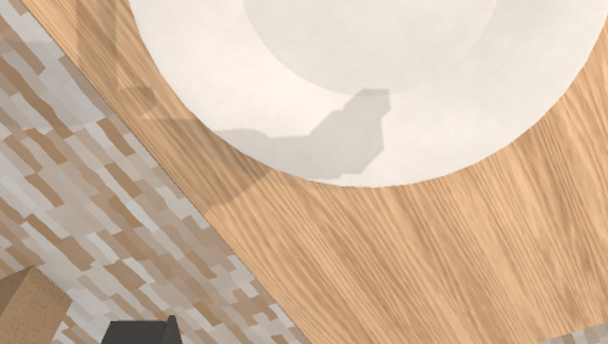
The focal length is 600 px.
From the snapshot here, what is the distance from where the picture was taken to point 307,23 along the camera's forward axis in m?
0.29

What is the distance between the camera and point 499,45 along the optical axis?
0.938 feet

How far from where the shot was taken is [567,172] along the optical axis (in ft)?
1.10

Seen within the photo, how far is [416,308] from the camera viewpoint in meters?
0.41

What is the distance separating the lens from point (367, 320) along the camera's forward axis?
0.42m
